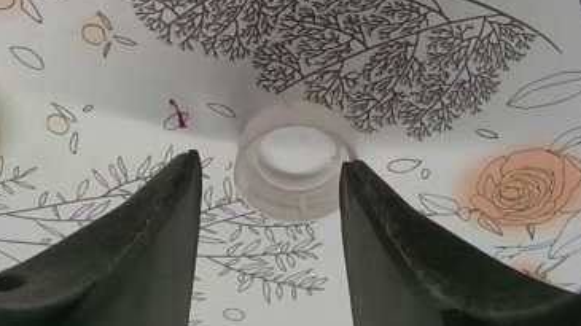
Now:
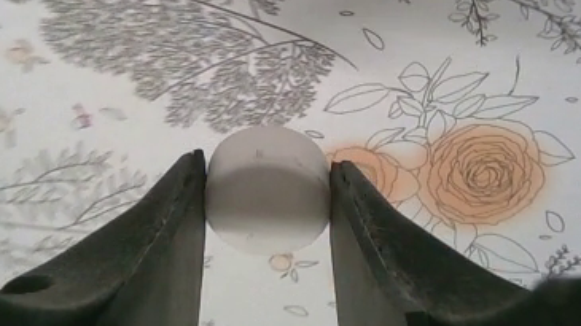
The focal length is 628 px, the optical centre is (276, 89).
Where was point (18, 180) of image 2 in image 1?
[81, 194]
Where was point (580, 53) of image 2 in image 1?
out of view
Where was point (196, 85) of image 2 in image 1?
[341, 73]
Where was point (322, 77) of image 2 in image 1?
[512, 62]
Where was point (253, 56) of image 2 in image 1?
[426, 36]
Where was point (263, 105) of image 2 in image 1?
[427, 99]
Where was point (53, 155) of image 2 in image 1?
[132, 162]
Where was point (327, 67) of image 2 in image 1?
[521, 50]
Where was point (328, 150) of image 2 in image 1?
[501, 152]
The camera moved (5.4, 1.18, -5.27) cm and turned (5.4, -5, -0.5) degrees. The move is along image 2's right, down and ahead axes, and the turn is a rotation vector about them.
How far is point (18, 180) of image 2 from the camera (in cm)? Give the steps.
In image 1: (81, 194)
Lens distortion: small
With the camera's turn undone = (81, 194) rotated by (-5.4, 5, 0.5) degrees = (135, 251)
Disparity in x = 135 - 18 = 117 px
Pixels from centre = 135 - 276 = -141 px
Depth = (focal length * move right - pixels from centre * move ahead) / disparity = (628 * 5.4 - (-141) * (-5.27)) / 117 = (3391.2 - 743.07) / 117 = 2648.13 / 117 = 22.6 cm
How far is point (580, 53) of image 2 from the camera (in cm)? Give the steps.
In image 1: out of view, so can't triangulate
Depth by eye ~ 18.2 cm
